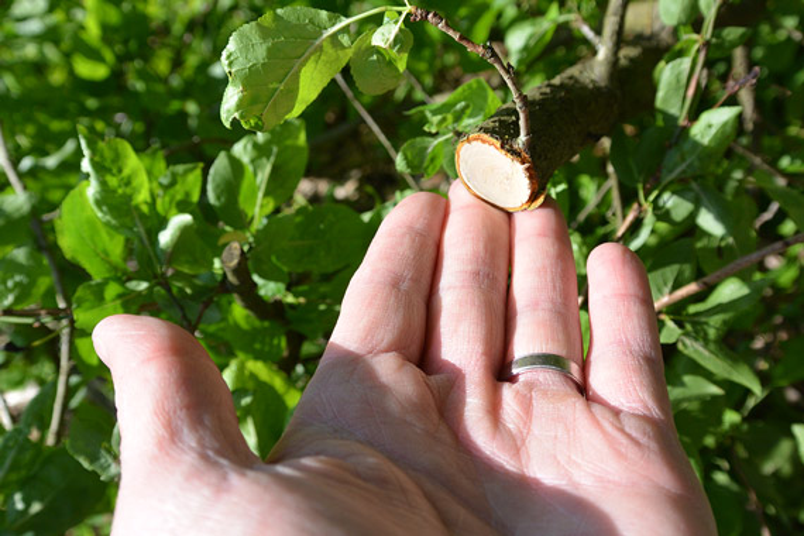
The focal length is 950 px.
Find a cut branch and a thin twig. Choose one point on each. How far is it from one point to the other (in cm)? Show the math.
Cut branch: at (555, 127), depth ≈ 29.6 cm
Thin twig: at (492, 61), depth ≈ 24.9 cm
Difference across the image ≈ 2.6 cm
Depth difference = 29.6 − 24.9 = 4.7 cm
Total distance = √(difference across the image² + depth difference²) = √(2.6² + 4.7²) = 5.4 cm
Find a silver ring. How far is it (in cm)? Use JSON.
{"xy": [546, 364], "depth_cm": 28.5}
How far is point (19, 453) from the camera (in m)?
0.297
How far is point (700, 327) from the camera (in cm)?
30.8
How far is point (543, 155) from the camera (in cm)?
28.7
